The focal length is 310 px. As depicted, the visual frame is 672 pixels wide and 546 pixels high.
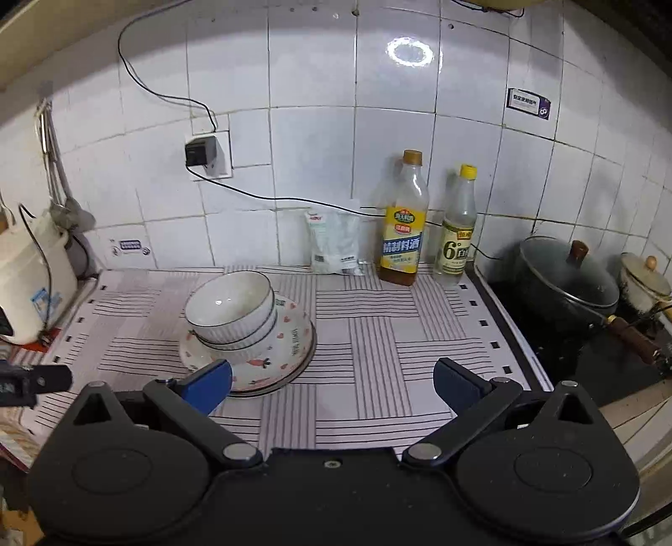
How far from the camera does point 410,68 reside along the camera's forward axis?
443 mm

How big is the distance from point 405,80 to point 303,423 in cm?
57.9

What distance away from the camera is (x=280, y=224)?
626 mm

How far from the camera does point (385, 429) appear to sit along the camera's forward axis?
0.37 metres

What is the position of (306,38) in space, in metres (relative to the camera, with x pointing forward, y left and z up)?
(0.403, 0.049, 0.431)

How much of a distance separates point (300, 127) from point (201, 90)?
7.97 inches

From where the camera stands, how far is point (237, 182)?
564mm

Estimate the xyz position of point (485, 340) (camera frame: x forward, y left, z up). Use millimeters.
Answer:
(503, -264, -86)

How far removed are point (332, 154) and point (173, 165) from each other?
0.32 meters

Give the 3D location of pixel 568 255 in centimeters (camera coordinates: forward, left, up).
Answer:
(51.4, -48.1, 7.3)

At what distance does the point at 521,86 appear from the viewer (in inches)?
17.59

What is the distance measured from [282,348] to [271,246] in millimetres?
275

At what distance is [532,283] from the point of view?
0.52 meters

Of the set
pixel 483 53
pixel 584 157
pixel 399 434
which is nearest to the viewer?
pixel 399 434

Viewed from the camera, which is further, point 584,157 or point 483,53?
point 584,157

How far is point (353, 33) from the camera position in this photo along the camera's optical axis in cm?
40.2

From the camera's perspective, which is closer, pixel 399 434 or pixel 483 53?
pixel 399 434

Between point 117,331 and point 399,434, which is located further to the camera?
point 117,331

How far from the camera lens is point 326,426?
0.38 meters

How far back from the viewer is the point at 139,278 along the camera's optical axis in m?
0.63

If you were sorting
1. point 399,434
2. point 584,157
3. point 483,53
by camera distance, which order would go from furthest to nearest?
point 584,157 → point 483,53 → point 399,434

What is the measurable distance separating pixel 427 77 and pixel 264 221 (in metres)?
0.43

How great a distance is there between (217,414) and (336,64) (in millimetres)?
583
